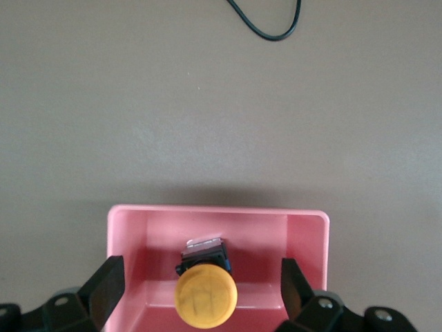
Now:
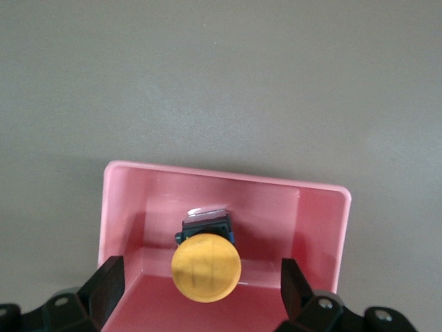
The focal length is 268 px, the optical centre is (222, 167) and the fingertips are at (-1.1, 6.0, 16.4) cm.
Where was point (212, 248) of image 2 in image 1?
[209, 278]
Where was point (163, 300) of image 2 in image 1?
[168, 330]
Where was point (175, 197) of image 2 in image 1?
[174, 230]
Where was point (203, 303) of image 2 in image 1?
[205, 329]
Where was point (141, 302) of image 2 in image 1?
out of view
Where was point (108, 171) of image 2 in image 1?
[111, 214]
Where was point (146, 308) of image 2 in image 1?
out of view
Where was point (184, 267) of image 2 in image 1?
[185, 297]
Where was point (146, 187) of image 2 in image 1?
[146, 224]
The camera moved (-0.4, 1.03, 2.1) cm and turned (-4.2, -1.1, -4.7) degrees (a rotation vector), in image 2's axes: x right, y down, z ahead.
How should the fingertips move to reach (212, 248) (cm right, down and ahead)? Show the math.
Same point in image 1: (209, 278)
Lens distortion: small
Corrected for the turn = (209, 278) rotated by (4.2, 1.1, 4.7) degrees = (206, 254)
Parallax in x = 206 - 212 = -6 px, too small to triangulate
Depth by eye: about 14.6 cm
Right of the camera = (x - centre x) * depth / focal length = (212 - 222) * 14.6 / 268 = -0.5 cm
Down from the camera = (y - centre y) * depth / focal length = (248 - 167) * 14.6 / 268 = 4.4 cm
From the fingertips = (right, down, depth) - fingertips = (-0.5, 4.4, 14.6) - (-1.1, 6.0, 16.4) = (0.6, -1.6, -1.8) cm
Between the fingers? maybe
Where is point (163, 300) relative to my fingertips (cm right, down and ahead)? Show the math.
Same point in image 1: (168, 330)
Lens distortion: small
Corrected for the turn = (168, 330) rotated by (4.2, 1.1, 4.7) degrees = (164, 299)
Parallax in x = 164 - 163 = 1 px, too small to triangulate
Depth by eye: about 19.8 cm
Right of the camera = (x - centre x) * depth / focal length = (163 - 222) * 19.8 / 268 = -4.4 cm
Down from the camera = (y - centre y) * depth / focal length = (300 - 167) * 19.8 / 268 = 9.8 cm
From the fingertips = (right, down, depth) - fingertips = (-4.4, 9.8, 19.8) - (-1.1, 6.0, 16.4) = (-3.3, 3.8, 3.4) cm
Between the fingers? no
